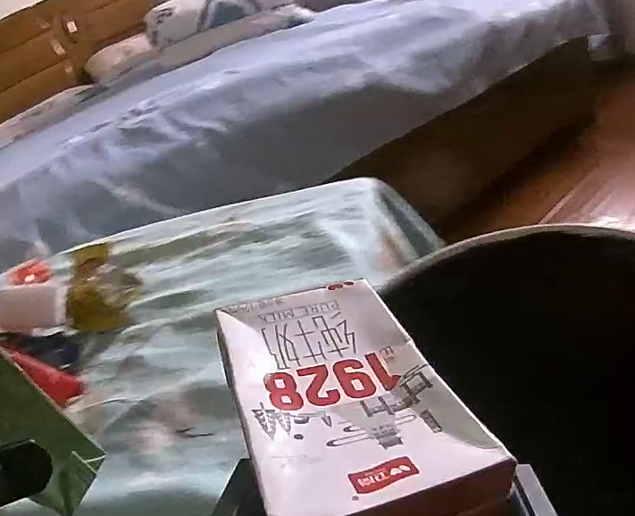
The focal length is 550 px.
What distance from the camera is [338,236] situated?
15.27 inches

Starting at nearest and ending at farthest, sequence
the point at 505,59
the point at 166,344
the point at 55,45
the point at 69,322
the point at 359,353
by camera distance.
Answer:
the point at 359,353 < the point at 166,344 < the point at 69,322 < the point at 505,59 < the point at 55,45

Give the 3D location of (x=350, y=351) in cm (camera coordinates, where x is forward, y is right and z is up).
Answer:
(12.4, 0.7, -2.1)

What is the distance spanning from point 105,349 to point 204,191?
46.6 centimetres

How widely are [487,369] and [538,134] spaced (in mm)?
1348

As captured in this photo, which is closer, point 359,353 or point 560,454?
point 359,353

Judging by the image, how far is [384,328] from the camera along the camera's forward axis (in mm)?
133

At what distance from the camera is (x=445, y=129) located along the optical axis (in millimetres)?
1154

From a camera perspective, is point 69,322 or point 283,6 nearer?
point 69,322

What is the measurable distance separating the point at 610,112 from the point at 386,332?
2009 millimetres

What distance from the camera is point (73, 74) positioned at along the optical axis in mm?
2453

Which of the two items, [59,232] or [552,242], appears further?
[59,232]

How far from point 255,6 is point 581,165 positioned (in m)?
1.236

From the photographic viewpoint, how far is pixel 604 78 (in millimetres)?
2100

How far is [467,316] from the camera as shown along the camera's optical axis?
28.0 centimetres

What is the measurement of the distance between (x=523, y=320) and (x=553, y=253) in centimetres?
4.1

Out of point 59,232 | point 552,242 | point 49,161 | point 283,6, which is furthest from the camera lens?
point 283,6

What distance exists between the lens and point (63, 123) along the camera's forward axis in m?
1.619

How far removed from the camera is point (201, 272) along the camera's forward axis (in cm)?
41.7

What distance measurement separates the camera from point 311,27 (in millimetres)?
1666

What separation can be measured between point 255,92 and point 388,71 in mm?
279

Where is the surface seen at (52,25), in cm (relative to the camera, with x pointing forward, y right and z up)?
(234.9, -133.5, 118.8)

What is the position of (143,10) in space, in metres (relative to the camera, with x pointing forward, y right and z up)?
(2.645, -0.951, 1.343)
